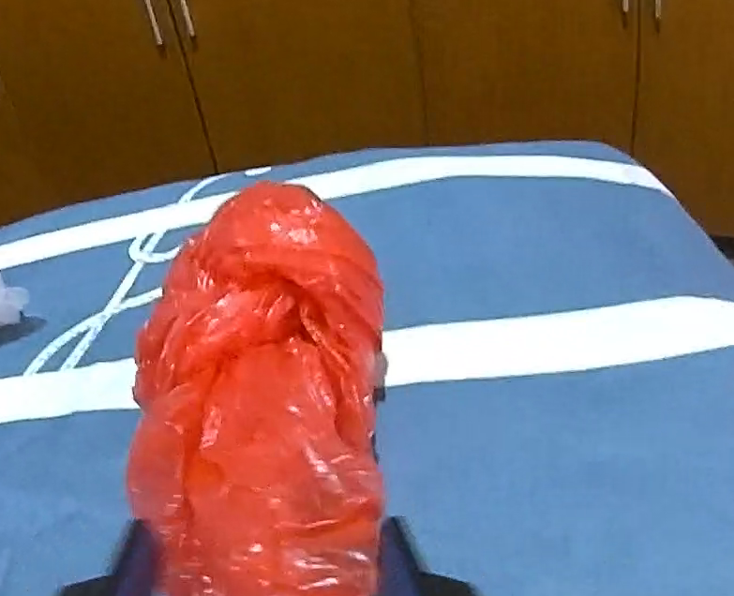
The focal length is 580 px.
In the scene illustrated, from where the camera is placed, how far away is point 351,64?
886 mm

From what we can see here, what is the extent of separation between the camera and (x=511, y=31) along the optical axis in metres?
0.83

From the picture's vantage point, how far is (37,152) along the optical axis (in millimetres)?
978

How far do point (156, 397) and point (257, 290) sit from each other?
38 mm

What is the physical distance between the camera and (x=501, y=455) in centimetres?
16.9

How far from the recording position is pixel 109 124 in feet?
3.11

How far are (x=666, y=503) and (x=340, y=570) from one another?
0.11 metres

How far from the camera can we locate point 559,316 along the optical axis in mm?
215

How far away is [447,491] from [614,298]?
0.11 m

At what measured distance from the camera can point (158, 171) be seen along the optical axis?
3.329ft

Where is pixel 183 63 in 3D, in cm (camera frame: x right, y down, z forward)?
(-29.0, -40.7, 88.4)

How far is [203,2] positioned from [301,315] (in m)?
0.86

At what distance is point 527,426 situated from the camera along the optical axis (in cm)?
17.7

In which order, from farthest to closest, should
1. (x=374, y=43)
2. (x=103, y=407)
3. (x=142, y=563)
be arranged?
(x=374, y=43)
(x=103, y=407)
(x=142, y=563)

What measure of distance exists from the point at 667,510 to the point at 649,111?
0.93 meters

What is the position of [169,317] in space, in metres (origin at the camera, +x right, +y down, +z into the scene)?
(-0.052, 0.004, 0.146)

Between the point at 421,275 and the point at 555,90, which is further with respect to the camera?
the point at 555,90

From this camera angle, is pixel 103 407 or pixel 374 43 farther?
pixel 374 43

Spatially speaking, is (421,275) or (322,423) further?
(421,275)

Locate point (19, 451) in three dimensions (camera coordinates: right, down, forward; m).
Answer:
(-0.132, 0.056, 0.186)

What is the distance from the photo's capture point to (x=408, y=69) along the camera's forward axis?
888 mm

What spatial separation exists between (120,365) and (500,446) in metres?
0.15

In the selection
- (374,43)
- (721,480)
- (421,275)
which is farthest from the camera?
(374,43)
